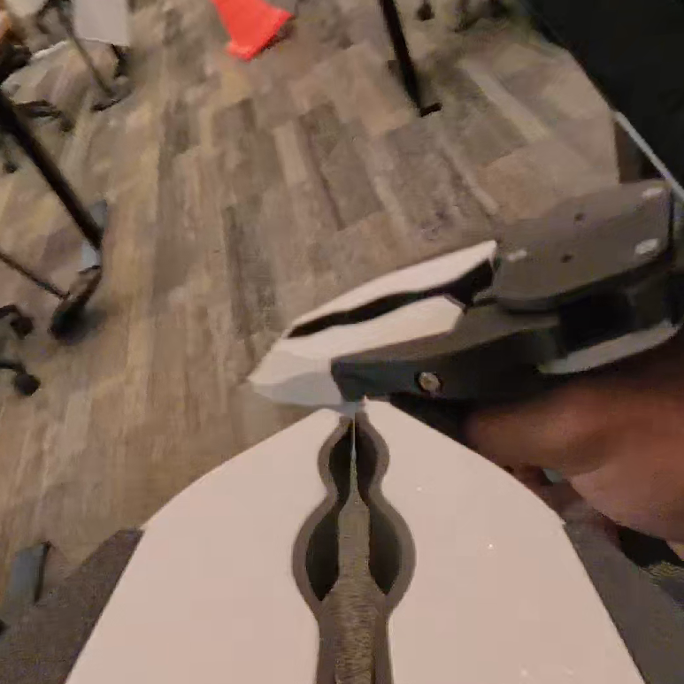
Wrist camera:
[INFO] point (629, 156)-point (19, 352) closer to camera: point (629, 156)
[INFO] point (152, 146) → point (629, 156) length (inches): 123.0
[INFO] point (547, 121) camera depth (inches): 85.3
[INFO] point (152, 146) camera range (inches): 134.1
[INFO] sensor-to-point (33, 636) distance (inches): 3.0
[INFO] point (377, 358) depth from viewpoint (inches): 7.9
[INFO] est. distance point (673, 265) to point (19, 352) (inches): 96.2
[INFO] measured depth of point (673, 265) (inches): 6.8
